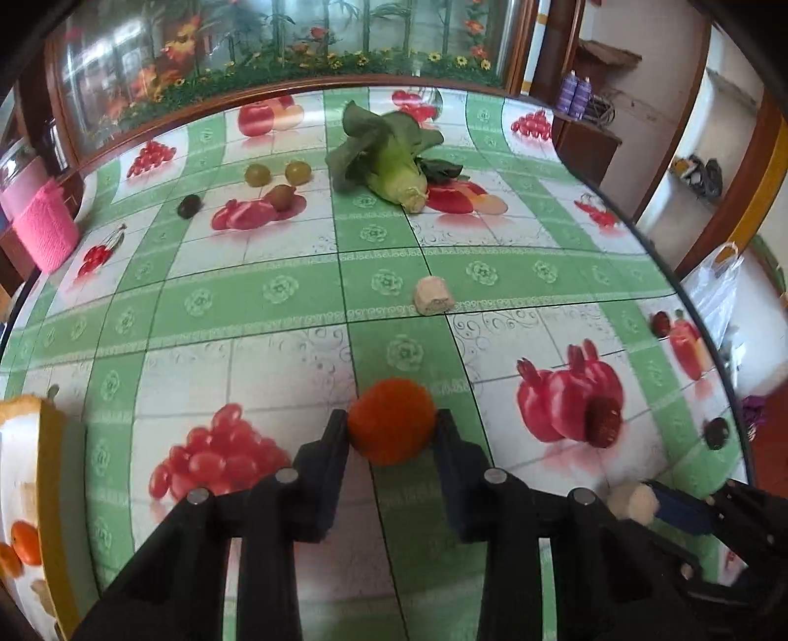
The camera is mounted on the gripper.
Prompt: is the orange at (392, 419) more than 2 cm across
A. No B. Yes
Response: B

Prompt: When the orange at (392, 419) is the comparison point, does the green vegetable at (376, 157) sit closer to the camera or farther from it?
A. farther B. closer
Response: A

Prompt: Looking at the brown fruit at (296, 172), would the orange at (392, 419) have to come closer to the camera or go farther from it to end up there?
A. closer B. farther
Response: B

